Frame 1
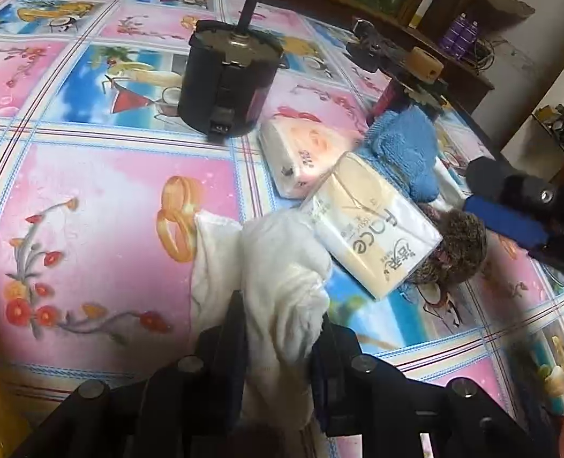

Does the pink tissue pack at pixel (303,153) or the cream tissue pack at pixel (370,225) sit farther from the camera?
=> the pink tissue pack
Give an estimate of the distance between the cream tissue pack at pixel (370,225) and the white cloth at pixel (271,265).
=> 0.076 meters
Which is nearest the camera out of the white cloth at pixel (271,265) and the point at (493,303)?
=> the white cloth at pixel (271,265)
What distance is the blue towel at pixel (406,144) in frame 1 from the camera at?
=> 0.165 meters
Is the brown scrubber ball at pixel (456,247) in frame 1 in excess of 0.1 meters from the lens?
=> yes
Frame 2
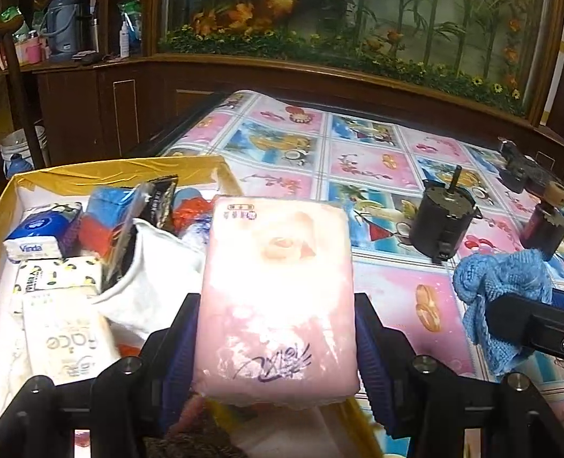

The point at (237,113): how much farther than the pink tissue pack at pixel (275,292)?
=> 0.441 meters
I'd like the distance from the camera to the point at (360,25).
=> 1.156 meters
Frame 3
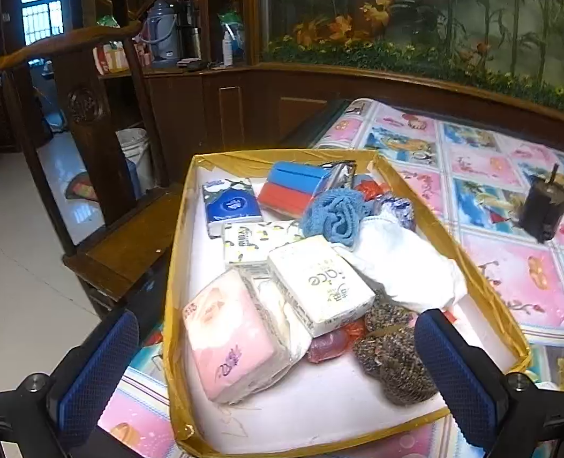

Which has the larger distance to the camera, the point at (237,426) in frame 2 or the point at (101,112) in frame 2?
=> the point at (101,112) in frame 2
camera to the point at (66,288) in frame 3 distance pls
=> 1.262 meters
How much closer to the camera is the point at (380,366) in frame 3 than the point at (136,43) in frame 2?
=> 1.054 meters
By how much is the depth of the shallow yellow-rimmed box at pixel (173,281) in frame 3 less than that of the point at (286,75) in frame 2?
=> 1.023 meters
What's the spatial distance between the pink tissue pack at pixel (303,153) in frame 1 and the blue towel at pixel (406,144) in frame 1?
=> 0.059 meters
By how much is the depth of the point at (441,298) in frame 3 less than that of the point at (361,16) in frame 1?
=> 0.914 meters
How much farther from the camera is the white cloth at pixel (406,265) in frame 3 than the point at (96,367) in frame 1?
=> 0.124 meters
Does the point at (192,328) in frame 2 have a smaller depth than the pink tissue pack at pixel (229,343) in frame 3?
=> yes
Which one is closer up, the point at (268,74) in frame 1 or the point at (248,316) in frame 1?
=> the point at (248,316) in frame 1
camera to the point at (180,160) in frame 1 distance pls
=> 0.184 meters
